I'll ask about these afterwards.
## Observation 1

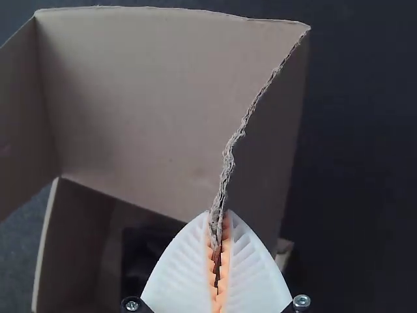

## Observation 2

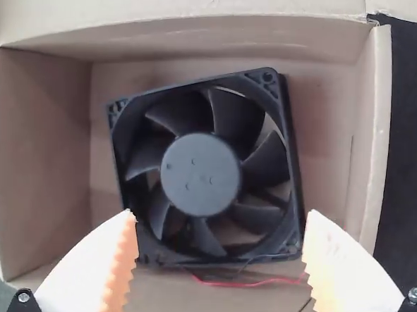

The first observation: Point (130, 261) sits 28 centimeters from the camera.
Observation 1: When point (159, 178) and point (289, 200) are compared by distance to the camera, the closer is point (159, 178).
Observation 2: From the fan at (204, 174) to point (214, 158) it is 1 centimeter.
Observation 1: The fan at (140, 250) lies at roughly 28 centimeters from the camera.
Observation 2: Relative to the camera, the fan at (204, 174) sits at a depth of 19 centimeters.
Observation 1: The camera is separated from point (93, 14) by 18 centimeters.
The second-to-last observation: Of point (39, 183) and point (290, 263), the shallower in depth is point (39, 183).
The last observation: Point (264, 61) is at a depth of 20 centimeters.
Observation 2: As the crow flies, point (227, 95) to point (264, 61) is 4 centimeters.
